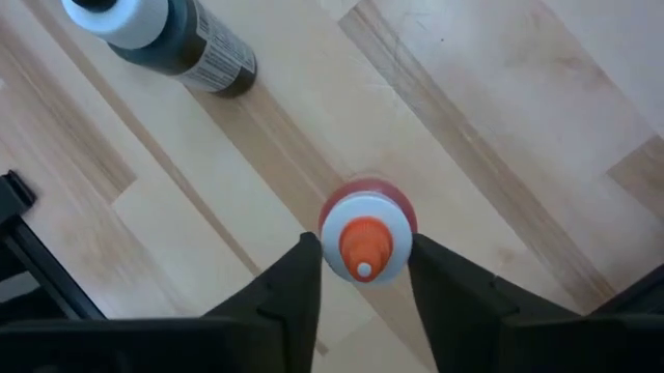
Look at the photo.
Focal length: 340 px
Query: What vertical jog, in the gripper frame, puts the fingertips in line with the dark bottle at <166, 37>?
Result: The up/down move of the end effector in its own frame that lines it up with the dark bottle at <166, 37> is 0.064 m up.
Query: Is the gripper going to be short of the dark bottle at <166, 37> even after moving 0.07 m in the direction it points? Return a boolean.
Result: False
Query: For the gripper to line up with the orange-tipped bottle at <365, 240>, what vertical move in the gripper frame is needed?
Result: 0.010 m up in the wrist view.
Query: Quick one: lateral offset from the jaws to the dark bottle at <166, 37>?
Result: Roughly 0.069 m to the left for the dark bottle at <166, 37>.
